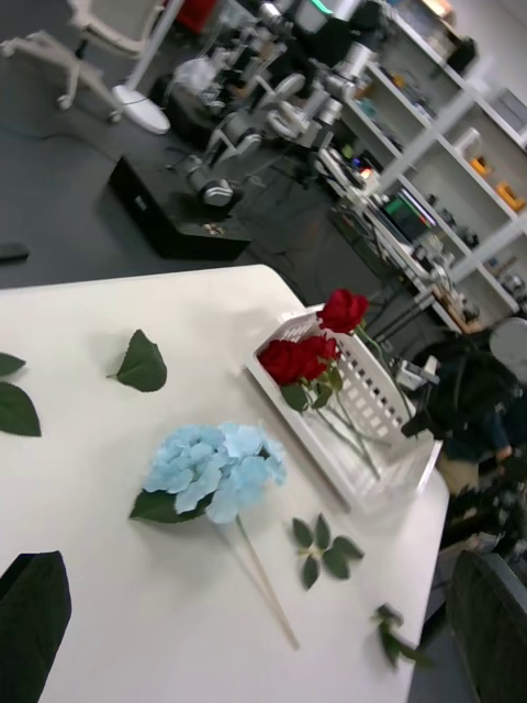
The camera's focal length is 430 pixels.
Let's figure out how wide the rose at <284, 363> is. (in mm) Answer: 77 millimetres
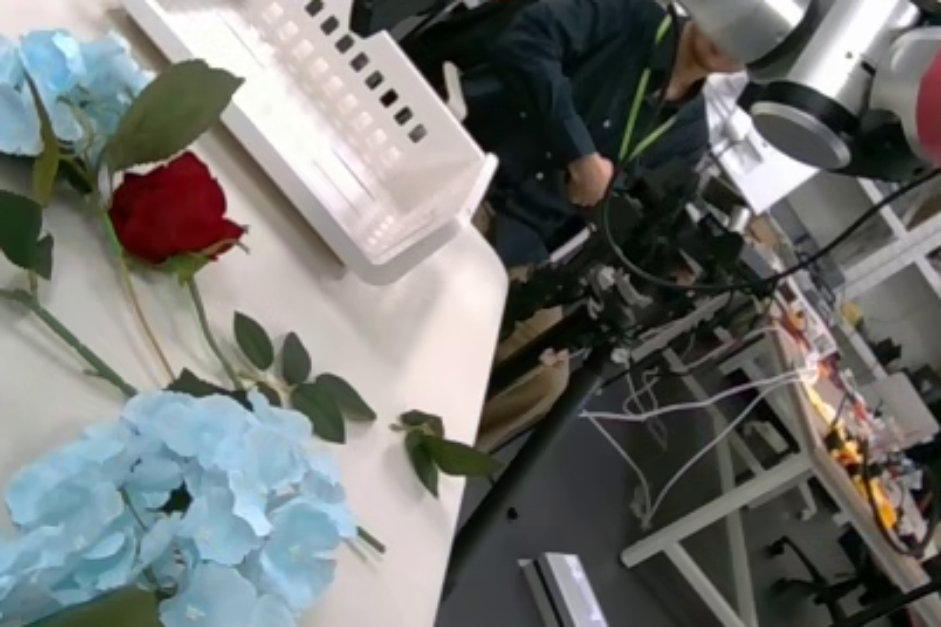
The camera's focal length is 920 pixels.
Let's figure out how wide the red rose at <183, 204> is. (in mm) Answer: 72 millimetres
